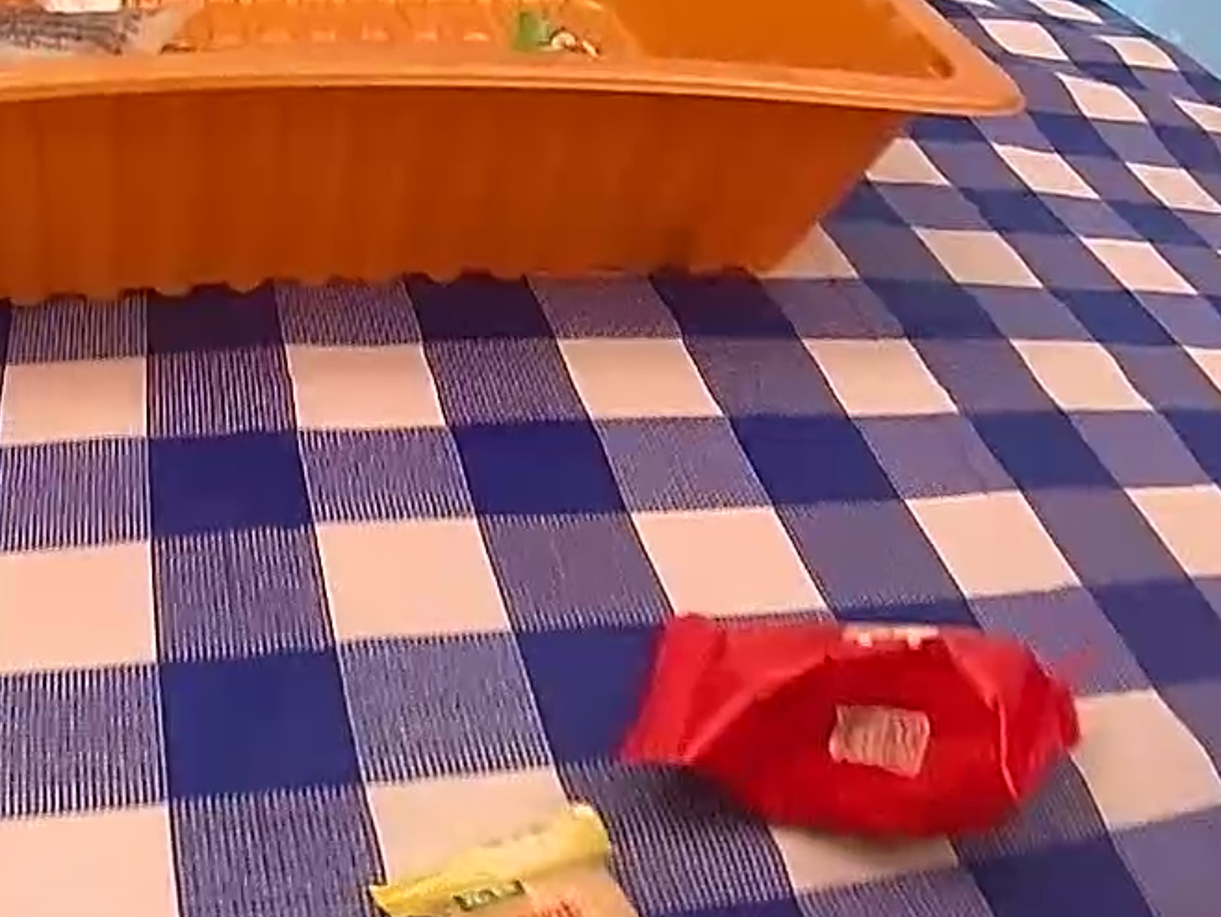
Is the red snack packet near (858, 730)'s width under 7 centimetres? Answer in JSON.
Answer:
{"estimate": true}
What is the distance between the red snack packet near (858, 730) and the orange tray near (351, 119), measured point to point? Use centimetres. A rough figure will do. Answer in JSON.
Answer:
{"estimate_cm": 15}
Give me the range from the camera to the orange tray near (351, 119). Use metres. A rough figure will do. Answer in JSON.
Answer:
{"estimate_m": 0.24}
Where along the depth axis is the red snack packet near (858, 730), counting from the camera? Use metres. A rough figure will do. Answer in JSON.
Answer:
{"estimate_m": 0.19}
